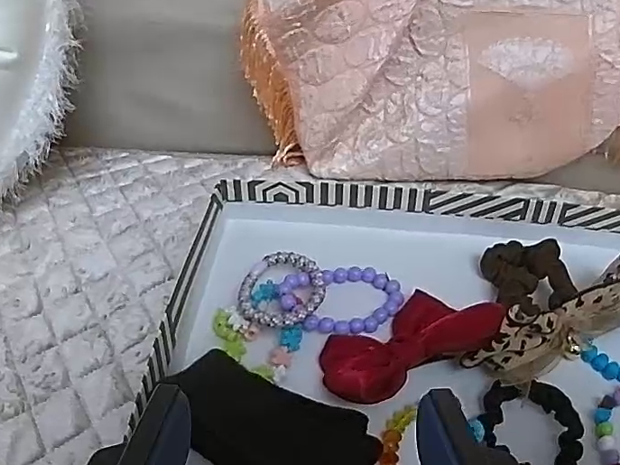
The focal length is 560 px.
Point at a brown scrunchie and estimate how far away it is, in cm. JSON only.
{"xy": [515, 268], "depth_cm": 34.6}
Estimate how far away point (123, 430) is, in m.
0.291
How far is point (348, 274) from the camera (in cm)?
36.2
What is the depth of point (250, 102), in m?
0.488
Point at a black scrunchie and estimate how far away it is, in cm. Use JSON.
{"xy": [550, 398], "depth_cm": 27.8}
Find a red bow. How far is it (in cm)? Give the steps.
Position in the image: (365, 370)
Edges: (324, 385), (483, 302)
Size in the image = √((483 - 324)² + (385 - 302)²) = 179 px
Real size ≈ 9.9 cm
Distance from the camera = focal length × real size / size in the image = 560 × 9.9 / 179 = 31.0 cm
